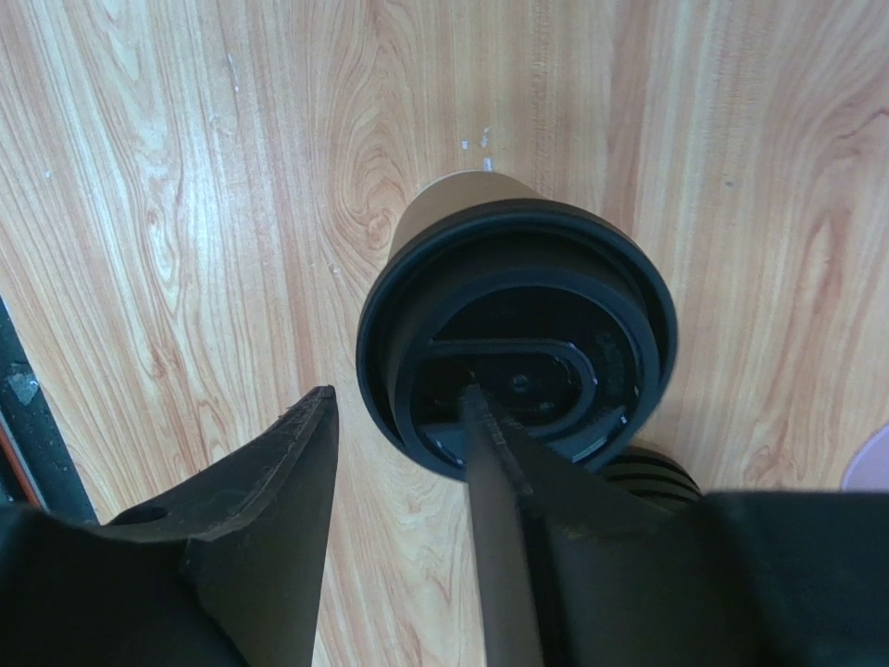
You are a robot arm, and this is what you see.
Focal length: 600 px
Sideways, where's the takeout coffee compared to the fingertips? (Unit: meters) 0.033 metres right.
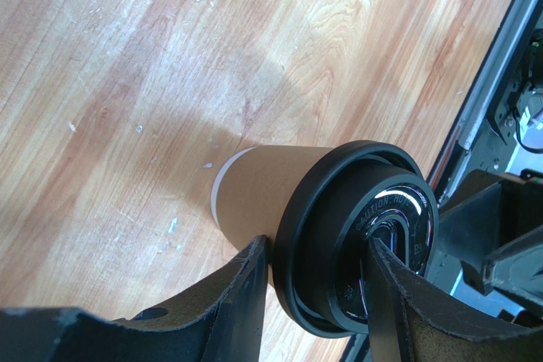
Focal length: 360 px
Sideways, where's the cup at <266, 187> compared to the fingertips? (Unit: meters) 0.022 metres left.
